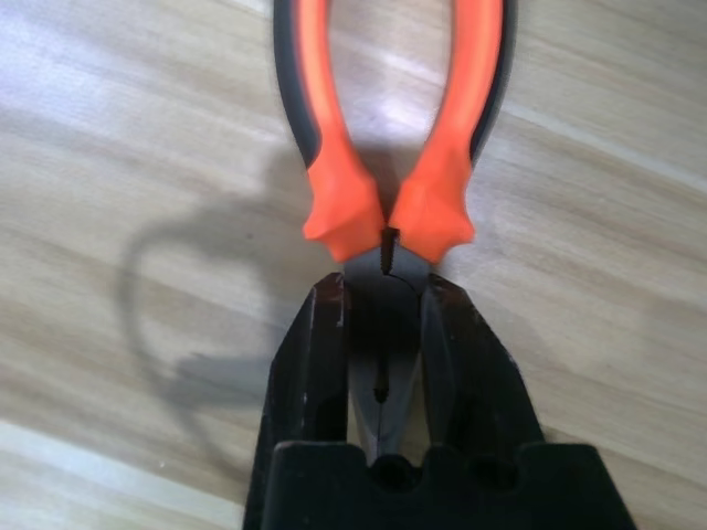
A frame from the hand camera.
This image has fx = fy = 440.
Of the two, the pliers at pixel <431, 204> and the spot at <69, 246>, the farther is the spot at <69, 246>.
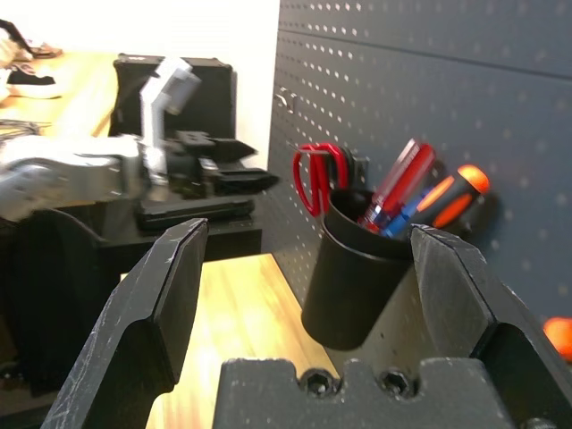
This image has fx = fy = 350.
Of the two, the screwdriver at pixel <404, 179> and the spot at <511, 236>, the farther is the screwdriver at pixel <404, 179>.
